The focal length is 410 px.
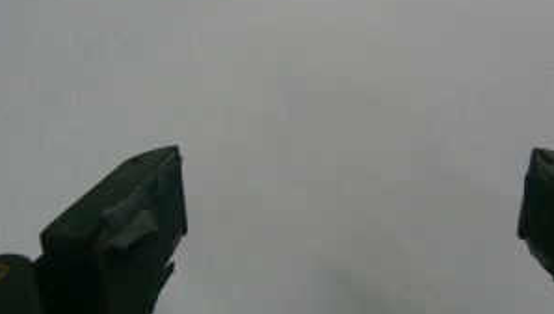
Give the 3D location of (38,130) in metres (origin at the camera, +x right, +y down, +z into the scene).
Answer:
(-0.114, -0.013, 0.204)

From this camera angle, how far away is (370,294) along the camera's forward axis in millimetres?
153

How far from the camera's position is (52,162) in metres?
0.194

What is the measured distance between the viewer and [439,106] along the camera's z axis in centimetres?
19.4

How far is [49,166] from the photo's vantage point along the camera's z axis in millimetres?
193

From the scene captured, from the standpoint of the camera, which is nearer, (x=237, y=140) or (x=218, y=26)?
(x=237, y=140)

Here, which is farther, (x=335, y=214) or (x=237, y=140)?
(x=237, y=140)

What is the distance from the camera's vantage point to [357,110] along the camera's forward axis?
19.7 cm

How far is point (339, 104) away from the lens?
19.9 centimetres

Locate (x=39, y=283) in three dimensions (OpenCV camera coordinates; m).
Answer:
(-0.037, 0.020, 0.067)

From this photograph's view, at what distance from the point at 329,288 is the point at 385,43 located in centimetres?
13.6

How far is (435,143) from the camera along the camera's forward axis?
0.604 feet

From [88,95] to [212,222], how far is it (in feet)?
0.324

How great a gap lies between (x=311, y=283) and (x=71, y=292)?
0.104m

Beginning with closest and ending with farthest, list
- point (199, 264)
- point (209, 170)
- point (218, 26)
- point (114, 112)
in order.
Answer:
1. point (199, 264)
2. point (209, 170)
3. point (114, 112)
4. point (218, 26)

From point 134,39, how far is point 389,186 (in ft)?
0.531

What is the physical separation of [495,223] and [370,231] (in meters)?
0.053

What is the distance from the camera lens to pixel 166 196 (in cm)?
8.9

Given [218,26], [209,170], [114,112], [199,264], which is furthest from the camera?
[218,26]

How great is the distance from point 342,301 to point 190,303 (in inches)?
2.27

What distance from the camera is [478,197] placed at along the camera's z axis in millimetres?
169

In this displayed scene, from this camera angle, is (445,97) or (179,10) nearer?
(445,97)

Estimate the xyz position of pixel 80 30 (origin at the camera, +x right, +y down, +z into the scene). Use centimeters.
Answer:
(-11.2, -7.3, 24.0)
